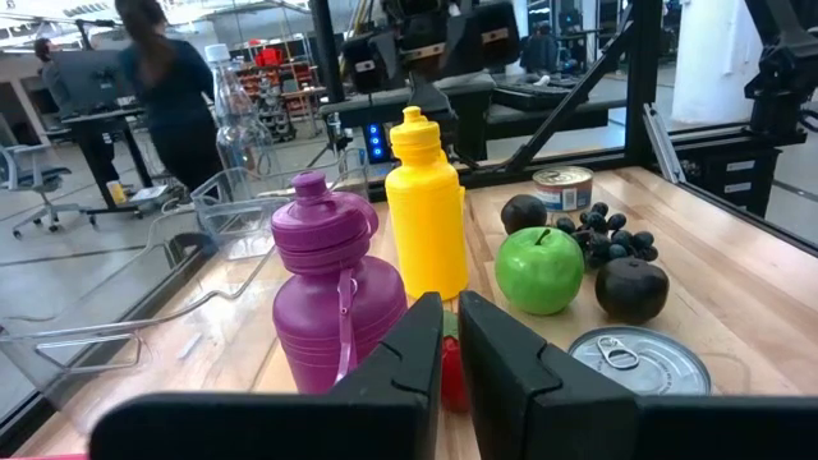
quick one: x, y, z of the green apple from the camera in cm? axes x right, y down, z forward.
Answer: (11.2, 2.6, 35.9)
